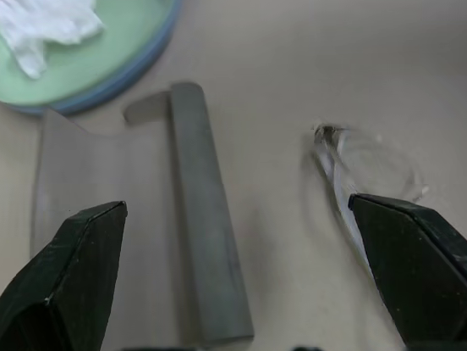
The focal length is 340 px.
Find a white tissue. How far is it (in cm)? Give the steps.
Position in the image: (31, 17)
Edges: (1, 34), (95, 14)
Size in pixels = sqrt((95 - 1)^2 + (34 - 14)^2) = 96 px
True size: about 8.9 cm
Depth = focal length * true size / size in pixels = 340 * 8.9 / 96 = 31.5 cm
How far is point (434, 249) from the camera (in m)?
0.066
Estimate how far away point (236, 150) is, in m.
0.205
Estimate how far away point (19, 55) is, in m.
0.293
